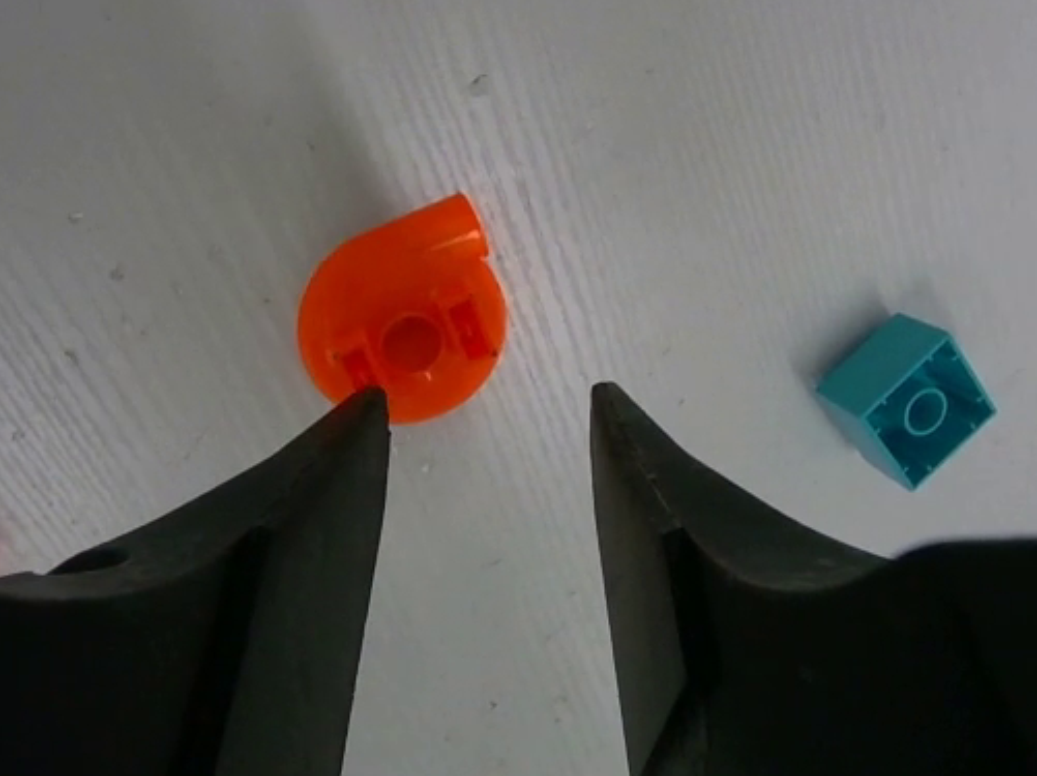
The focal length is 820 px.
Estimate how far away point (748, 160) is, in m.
0.199
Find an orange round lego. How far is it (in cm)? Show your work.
Location: (400, 315)
Edge pixels: (306, 361), (498, 284)
Apparent size = sqrt((498 - 306)**2 + (361 - 284)**2) = 207 px
Real size ~ 4.6 cm
Distance = focal length * real size / apparent size = 820 * 4.6 / 207 = 18.2 cm
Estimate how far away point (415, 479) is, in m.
0.198
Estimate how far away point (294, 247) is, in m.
0.176
